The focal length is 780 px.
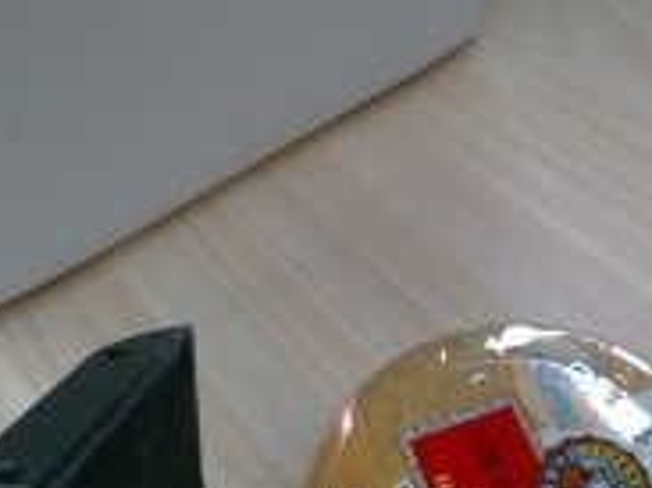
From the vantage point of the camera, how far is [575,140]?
19.2 centimetres

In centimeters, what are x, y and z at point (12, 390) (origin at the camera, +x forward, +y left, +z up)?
(17.2, 6.7, -3.2)

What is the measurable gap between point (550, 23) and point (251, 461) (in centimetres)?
14.8

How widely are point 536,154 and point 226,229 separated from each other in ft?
0.26

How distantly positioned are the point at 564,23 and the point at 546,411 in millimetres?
138

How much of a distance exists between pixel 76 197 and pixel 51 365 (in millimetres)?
37

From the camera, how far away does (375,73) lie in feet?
0.65

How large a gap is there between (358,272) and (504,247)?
0.03 m

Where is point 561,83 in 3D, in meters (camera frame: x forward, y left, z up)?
(0.205, -0.063, 0.043)

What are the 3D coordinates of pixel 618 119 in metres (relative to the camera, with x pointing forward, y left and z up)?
(0.195, -0.075, 0.032)

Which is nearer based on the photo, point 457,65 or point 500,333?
point 500,333

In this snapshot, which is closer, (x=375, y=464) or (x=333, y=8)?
(x=375, y=464)

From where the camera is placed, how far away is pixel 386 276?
0.577 feet

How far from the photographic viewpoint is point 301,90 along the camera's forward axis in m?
0.19

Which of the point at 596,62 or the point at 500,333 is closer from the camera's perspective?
the point at 500,333

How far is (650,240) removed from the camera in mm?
171

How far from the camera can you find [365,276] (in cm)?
17.7

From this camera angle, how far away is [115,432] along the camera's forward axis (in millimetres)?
75

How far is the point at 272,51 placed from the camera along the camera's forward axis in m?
0.17

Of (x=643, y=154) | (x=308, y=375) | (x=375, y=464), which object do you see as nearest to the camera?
(x=375, y=464)

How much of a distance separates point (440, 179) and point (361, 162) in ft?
0.07

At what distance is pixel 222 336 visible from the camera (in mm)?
172

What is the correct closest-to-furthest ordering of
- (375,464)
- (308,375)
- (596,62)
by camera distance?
(375,464), (308,375), (596,62)
